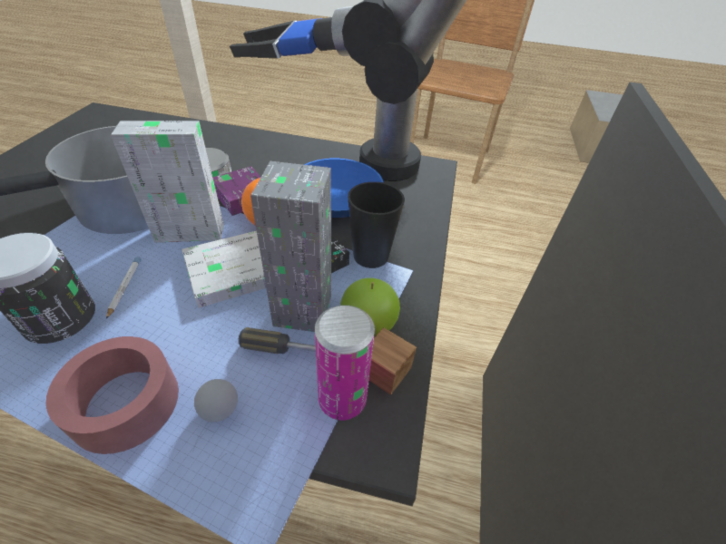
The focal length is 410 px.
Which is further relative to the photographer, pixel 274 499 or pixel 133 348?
pixel 133 348

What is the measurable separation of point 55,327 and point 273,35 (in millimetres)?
611

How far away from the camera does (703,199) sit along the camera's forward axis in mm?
444

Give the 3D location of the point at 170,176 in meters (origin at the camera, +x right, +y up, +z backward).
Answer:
(-0.257, 0.127, -0.540)

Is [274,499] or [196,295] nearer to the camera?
[274,499]

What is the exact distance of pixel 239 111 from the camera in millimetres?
2677

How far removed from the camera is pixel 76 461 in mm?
1103

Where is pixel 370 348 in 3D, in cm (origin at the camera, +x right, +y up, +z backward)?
(0.7, -6.8, -36.1)

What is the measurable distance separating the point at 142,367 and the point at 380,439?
274mm

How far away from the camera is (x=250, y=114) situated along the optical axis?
8.687 ft

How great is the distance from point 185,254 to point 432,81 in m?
1.78

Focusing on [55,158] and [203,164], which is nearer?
[203,164]

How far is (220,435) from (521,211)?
1936mm

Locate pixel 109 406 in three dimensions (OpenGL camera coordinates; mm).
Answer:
(-269, -143, -431)

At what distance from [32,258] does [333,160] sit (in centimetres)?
46.9

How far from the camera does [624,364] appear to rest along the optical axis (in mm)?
533

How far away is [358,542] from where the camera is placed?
3.300ft

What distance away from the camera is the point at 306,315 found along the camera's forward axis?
49.1 centimetres

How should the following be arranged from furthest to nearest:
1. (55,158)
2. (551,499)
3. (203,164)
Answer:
(551,499) → (55,158) → (203,164)

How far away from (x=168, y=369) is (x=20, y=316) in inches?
6.97

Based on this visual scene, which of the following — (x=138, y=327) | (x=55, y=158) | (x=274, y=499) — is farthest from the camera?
(x=55, y=158)

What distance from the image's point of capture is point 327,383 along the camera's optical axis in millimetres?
384

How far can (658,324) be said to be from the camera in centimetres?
48.0
